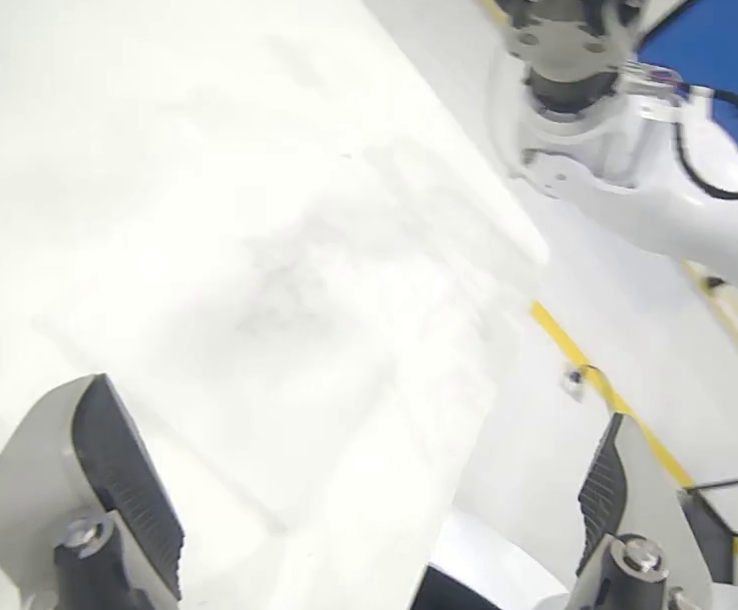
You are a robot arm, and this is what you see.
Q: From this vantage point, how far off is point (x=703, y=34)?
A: About 2.447 meters
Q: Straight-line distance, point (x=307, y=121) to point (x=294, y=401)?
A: About 0.276 meters
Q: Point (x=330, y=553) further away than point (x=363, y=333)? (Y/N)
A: N
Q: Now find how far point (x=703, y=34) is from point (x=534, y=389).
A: About 2.087 meters
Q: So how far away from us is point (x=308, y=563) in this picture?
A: About 0.298 meters
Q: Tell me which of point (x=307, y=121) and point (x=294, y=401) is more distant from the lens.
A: Point (x=307, y=121)
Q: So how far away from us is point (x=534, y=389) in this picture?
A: About 1.647 meters
